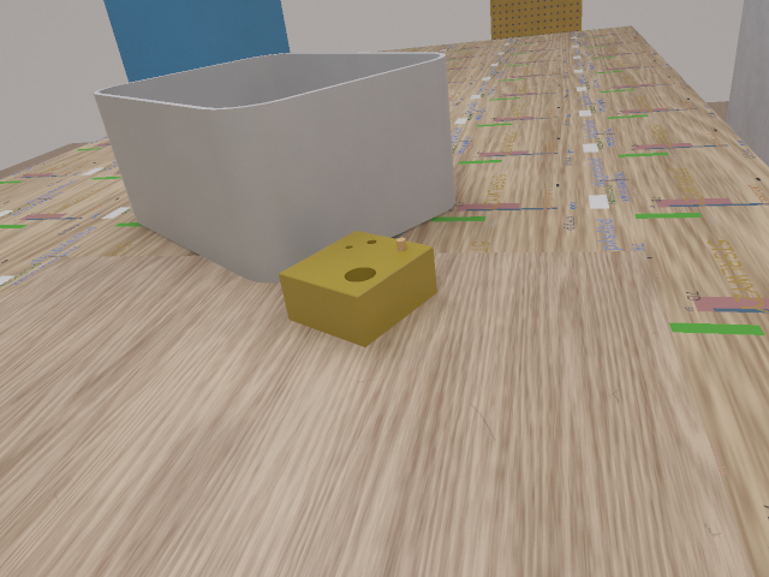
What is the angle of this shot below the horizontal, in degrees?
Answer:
About 28°
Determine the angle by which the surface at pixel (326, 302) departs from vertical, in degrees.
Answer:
About 0°
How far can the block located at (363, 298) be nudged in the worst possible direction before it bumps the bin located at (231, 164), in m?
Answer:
About 0.027 m
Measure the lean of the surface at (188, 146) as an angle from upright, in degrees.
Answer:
About 0°
